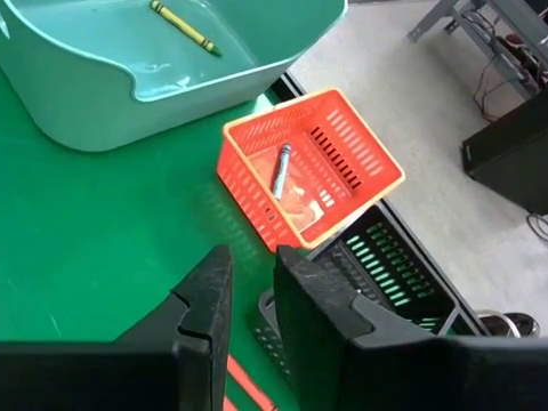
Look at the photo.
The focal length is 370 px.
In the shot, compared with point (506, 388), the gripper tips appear higher.
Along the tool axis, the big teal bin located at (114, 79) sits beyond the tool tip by 116 mm.
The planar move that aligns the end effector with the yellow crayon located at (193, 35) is 45 mm to the left and 82 mm up.
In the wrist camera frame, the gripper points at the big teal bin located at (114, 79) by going up.
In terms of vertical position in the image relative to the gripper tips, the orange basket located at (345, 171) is further up.
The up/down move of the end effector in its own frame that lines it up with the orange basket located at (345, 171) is 49 mm down.
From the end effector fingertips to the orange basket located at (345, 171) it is 297 mm.
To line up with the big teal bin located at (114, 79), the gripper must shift left.
